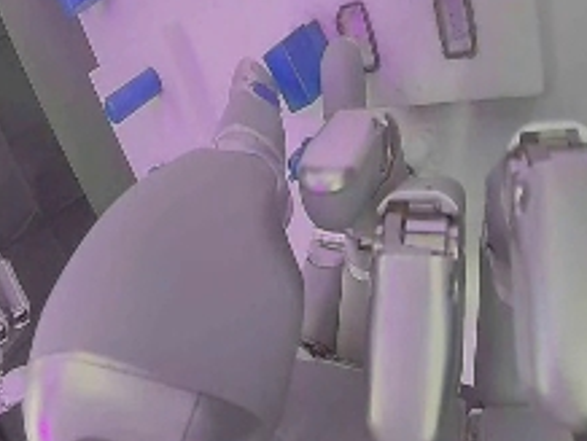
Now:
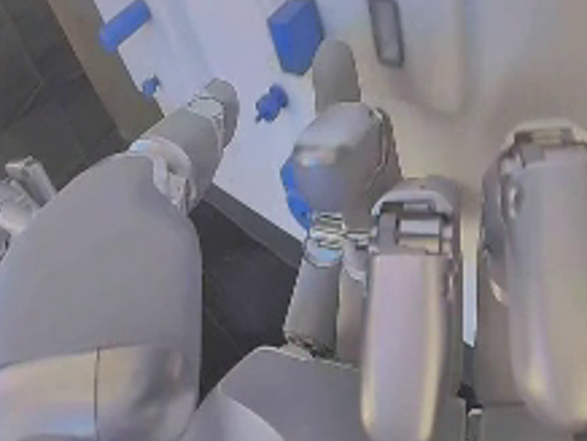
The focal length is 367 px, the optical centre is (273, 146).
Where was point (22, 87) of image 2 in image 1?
[17, 210]
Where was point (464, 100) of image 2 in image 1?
[543, 78]
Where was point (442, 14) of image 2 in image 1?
out of view
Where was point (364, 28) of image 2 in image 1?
[425, 18]
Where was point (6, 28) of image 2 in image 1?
[2, 148]
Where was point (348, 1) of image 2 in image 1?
out of view
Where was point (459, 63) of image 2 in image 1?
[537, 28]
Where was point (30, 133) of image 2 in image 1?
[24, 258]
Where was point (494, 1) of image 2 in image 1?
out of view
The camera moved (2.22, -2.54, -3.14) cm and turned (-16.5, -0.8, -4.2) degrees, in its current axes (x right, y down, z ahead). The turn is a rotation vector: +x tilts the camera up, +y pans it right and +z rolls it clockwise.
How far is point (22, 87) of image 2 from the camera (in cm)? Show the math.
In image 1: (17, 210)
Lens distortion: too large to triangulate
Depth ≈ 91.9 cm
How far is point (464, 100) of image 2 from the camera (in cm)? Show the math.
In image 1: (543, 78)
Lens distortion: too large to triangulate
Depth ≈ 12.2 cm
